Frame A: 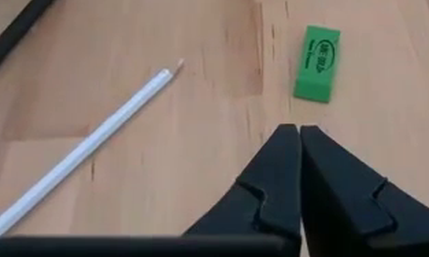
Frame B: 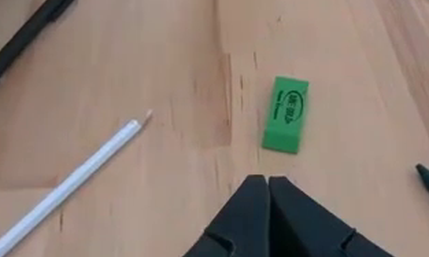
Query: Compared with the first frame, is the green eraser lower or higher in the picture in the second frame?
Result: lower
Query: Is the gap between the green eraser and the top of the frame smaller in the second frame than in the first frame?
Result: no
